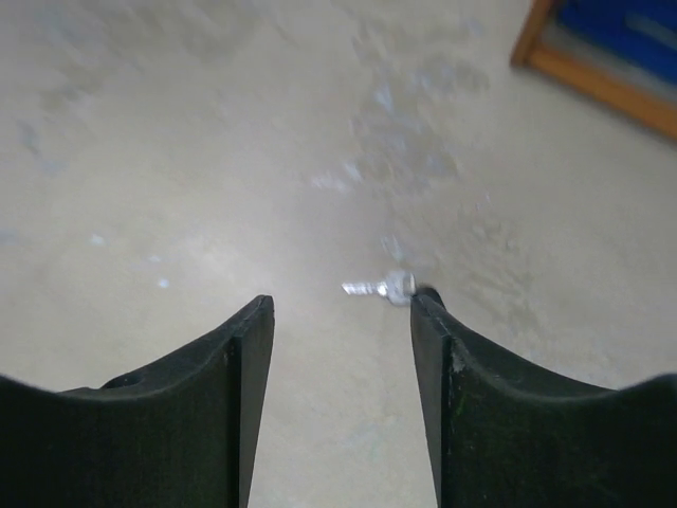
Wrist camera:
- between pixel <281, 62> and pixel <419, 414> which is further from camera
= pixel <281, 62>
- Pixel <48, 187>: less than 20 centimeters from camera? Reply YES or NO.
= NO
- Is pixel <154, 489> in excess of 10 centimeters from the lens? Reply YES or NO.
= NO
